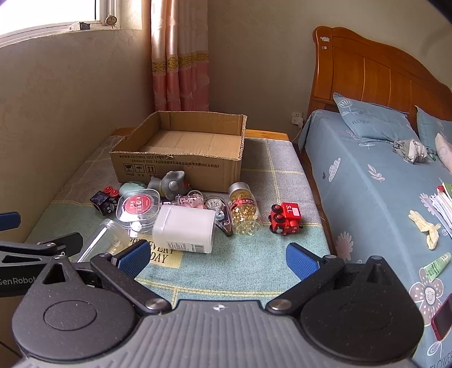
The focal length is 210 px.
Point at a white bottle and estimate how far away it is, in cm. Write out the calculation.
Location: (181, 228)
Endpoints: (153, 225), (214, 232)
Size in the image = √((214 − 153)² + (232 − 225)²) = 61 px
True size ≈ 8.5 cm
Distance from the camera = focal length × true size ÷ size in the image = 210 × 8.5 ÷ 61 = 29.3 cm
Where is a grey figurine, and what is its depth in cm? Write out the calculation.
Location: (173, 184)
Endpoints: (165, 174), (172, 200)
Size in the image = √((172 − 165)² + (200 − 174)²) = 27 px
True size ≈ 4.6 cm
Distance from the camera = focal length × true size ÷ size in the image = 210 × 4.6 ÷ 27 = 35.8 cm
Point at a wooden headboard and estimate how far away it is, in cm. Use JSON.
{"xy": [355, 66], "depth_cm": 100.5}
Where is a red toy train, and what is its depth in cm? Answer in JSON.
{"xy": [284, 217], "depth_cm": 31.8}
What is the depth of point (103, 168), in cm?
44.3
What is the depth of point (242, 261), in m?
0.289
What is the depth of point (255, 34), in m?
1.100
